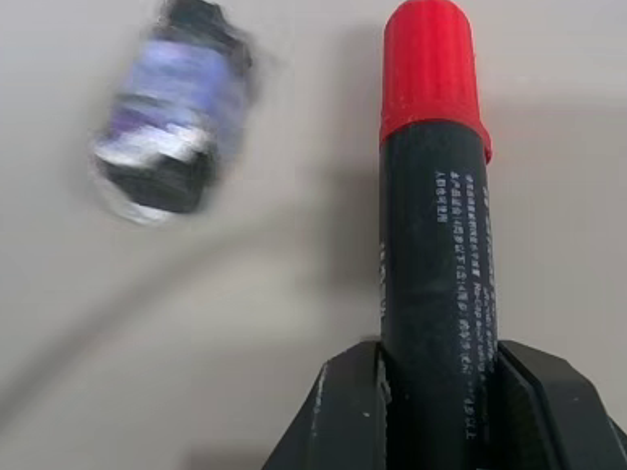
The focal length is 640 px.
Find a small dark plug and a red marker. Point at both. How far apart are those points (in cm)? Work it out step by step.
Small dark plug: pixel (174, 106), depth ≈ 10.6 cm
Red marker: pixel (431, 245), depth ≈ 9.5 cm
Offset in the image plane ≈ 4.9 cm
Depth offset = 10.6 - 9.5 = 1.1 cm
Total distance = √(offset in the image plane² + depth offset²) = √(4.9² + 1.1²) = 5.0 cm
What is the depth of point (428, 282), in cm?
9.3
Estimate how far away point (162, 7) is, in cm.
12.5
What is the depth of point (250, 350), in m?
0.106
